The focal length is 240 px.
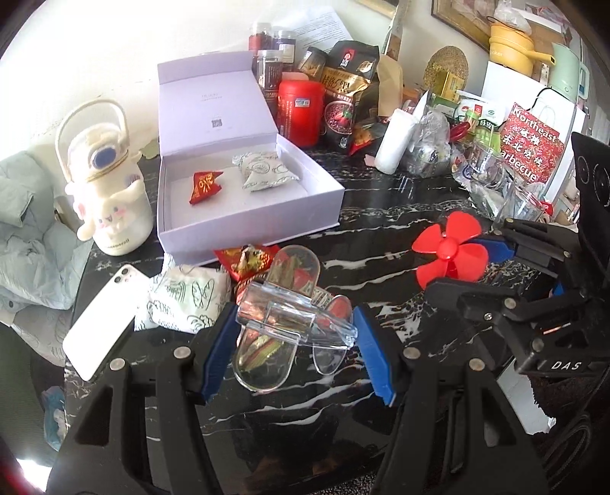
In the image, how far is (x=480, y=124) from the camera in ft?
1.68

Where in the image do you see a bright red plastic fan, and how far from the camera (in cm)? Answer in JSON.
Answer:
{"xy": [451, 253], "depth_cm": 11.3}

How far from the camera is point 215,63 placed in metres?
0.39

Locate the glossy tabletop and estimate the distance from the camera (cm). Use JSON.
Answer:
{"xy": [400, 243], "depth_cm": 30.4}

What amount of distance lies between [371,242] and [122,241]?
32.0cm

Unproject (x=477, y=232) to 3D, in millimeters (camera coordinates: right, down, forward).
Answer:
(105, -7, 108)

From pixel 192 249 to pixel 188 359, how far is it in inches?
7.30

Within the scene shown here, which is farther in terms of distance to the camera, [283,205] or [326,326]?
[283,205]

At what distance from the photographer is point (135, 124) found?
0.50 m

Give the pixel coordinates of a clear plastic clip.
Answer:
(289, 323)

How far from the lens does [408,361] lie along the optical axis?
69mm

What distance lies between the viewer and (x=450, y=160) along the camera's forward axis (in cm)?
42.1

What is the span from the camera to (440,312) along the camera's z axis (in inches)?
8.94

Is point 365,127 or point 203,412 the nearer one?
point 203,412

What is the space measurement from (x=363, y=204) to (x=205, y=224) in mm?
248

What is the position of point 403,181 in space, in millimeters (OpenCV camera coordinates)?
(221, -132, 441)

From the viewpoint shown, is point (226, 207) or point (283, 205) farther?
point (226, 207)

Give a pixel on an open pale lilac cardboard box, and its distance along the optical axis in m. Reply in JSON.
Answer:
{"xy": [244, 224], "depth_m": 0.246}

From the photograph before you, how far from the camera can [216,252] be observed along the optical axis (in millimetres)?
231

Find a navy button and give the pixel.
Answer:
[103,158]

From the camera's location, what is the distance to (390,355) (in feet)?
0.25

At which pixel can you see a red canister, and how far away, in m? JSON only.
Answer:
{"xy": [301, 106], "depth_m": 0.430}

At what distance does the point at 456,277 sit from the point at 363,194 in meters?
0.29
